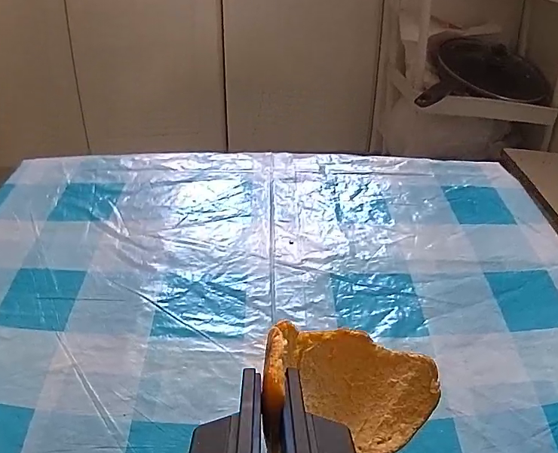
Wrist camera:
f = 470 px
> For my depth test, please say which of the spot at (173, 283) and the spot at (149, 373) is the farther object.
My answer is the spot at (173, 283).
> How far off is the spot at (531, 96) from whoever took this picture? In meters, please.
Maybe 0.871 m.
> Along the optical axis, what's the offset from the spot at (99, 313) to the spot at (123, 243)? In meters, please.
Around 0.055 m deeper.
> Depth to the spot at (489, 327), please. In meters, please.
The depth is 0.260 m.
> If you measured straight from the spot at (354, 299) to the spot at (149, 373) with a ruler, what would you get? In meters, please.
Estimated: 0.129 m.
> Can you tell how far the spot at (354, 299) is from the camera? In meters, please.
Close to 0.280 m.
